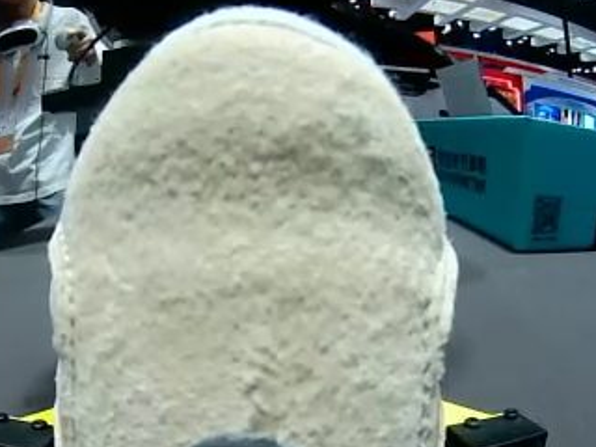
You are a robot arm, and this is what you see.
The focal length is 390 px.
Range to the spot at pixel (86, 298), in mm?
55

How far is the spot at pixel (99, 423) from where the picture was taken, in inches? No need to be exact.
2

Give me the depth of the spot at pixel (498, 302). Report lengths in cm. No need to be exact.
26

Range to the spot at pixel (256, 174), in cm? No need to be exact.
6

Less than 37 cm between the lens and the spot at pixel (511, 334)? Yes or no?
Yes

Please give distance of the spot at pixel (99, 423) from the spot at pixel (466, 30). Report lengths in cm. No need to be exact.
695

